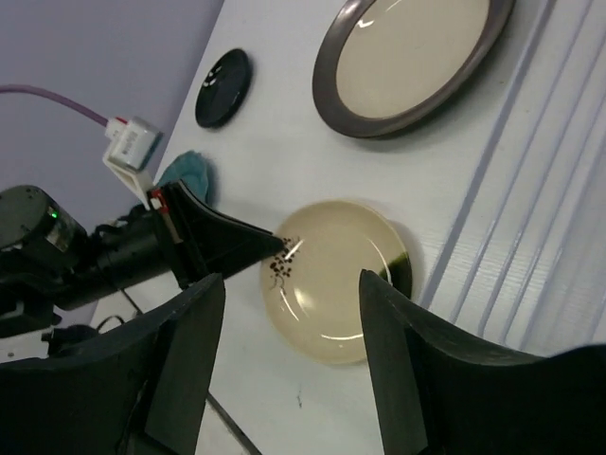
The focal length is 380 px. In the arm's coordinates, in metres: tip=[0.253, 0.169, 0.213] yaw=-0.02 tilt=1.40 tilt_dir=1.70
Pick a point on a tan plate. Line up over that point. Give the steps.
Tan plate: pixel (335, 239)
Going straight down, the gripper lands at: (470, 342)
Gap right in the image ≈ -0.105 m
Gap up in the image ≈ 0.113 m
Image right, in the arm's axes = (cos(yaw), sin(yaw)) = (cos(-0.02), sin(-0.02)) = (1.000, -0.020)
Image up, in the arm's axes = (-sin(yaw), cos(yaw)) = (0.020, 1.000)
Move = gap right × image right + gap up × image up = -0.105 × (1.000, -0.020) + 0.113 × (0.020, 1.000) = (-0.103, 0.115) m
New position = tip + move = (0.253, 0.169) + (-0.103, 0.115) = (0.150, 0.284) m
Distance to move = √((-0.103)² + 0.115²) = 0.154 m
Lined up before moving (within 0.02 m)? 0.154 ≥ 0.02, so no
